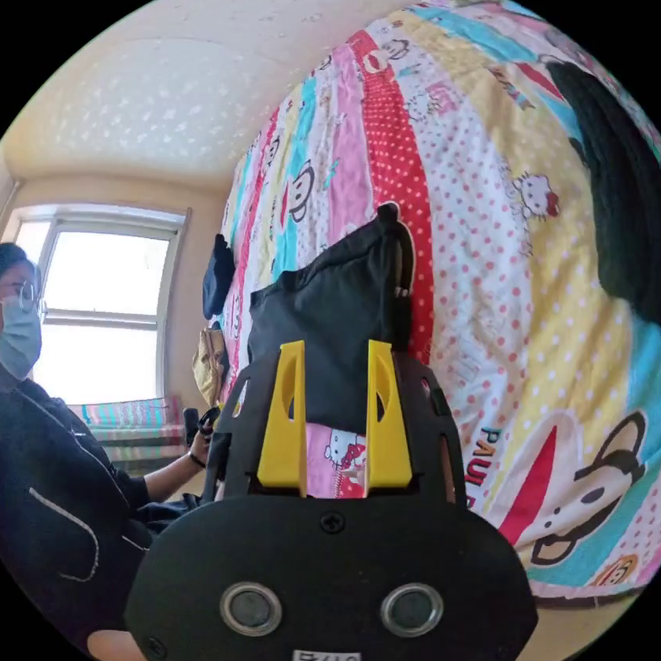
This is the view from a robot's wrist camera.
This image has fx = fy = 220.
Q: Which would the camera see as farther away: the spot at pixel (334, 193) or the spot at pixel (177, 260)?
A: the spot at pixel (177, 260)
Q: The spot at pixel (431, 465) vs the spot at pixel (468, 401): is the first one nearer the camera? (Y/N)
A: Y
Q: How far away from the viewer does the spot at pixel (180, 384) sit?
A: around 137.7cm
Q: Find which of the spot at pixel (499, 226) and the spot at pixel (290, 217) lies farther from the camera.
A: the spot at pixel (290, 217)
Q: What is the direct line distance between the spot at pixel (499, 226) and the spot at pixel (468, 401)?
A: around 17.7cm
